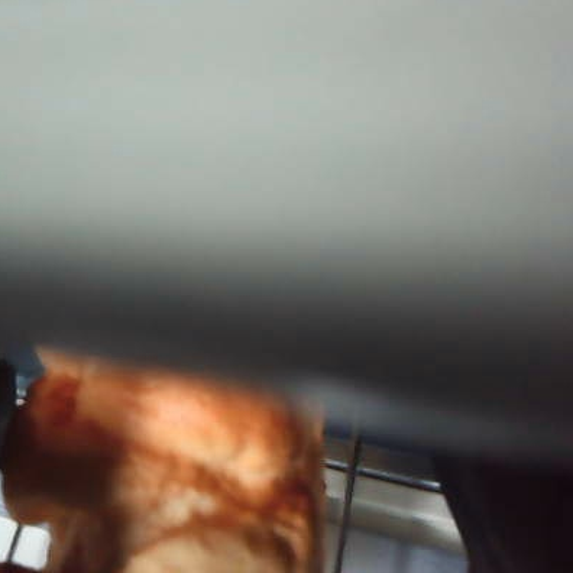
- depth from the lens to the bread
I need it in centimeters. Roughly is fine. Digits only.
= 9
